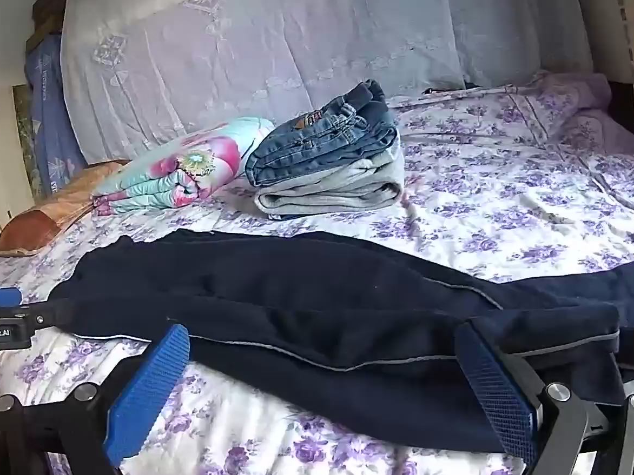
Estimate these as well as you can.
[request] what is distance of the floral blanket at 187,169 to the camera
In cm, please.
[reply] Looks like 67.7 cm.
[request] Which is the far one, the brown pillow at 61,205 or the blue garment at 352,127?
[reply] My answer is the brown pillow.
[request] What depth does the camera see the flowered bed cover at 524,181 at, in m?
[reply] Its depth is about 0.491 m.
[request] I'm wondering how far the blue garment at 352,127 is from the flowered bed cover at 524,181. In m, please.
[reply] Close to 0.307 m.
